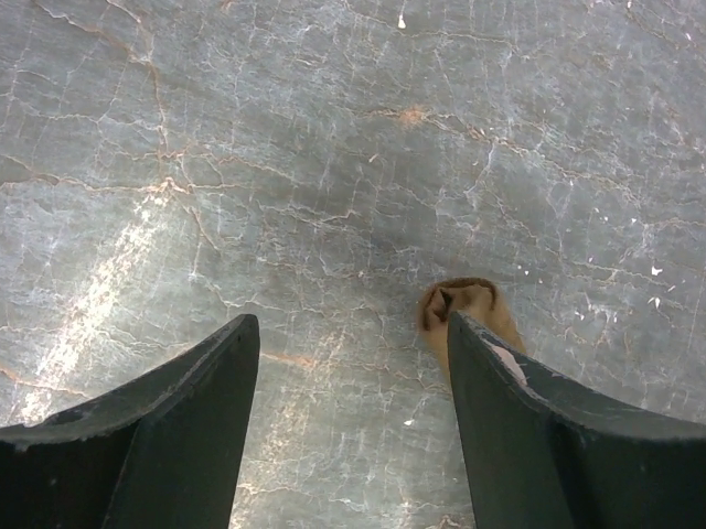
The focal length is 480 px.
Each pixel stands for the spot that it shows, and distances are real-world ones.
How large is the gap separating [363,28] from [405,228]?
0.408ft

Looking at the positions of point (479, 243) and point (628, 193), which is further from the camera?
point (628, 193)

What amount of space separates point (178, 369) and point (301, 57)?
0.752 ft

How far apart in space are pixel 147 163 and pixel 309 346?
14.0 cm

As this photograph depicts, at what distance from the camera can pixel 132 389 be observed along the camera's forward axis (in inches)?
3.51

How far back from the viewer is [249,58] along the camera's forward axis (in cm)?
27.1

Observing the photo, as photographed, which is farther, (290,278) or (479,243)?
(479,243)

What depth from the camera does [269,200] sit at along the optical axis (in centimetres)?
28.0

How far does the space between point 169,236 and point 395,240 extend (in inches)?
5.32

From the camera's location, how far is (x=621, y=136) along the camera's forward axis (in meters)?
0.346

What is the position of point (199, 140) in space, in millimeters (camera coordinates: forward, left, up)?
(267, 86, 69)

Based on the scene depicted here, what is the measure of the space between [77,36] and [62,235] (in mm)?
103

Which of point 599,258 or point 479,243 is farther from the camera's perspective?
point 599,258

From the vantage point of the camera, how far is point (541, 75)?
0.324 metres

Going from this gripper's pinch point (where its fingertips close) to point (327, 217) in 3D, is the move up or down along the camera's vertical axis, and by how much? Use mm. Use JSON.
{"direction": "up", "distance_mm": 48}

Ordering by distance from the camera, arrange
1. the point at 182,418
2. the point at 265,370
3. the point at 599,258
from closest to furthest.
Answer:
the point at 182,418, the point at 265,370, the point at 599,258

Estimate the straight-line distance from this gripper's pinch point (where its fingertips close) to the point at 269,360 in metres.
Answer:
0.153

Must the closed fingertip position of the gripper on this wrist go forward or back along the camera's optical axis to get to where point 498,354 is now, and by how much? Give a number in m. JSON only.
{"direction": "back", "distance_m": 0.043}

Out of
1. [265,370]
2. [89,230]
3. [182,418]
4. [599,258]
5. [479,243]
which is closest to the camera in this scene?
[182,418]

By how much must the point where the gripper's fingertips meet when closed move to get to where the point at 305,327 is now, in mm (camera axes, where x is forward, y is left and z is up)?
(144, 29, -20)

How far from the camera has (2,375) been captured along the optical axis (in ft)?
0.821

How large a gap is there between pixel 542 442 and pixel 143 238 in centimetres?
24.3

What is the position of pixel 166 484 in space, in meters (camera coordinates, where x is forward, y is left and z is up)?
(0.076, 0.030, -0.035)

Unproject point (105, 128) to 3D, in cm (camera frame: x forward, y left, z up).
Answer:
(25.3, 13.2, 7.3)

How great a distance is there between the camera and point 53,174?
0.816ft

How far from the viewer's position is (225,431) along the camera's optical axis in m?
0.110

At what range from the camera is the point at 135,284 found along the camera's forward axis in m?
0.264
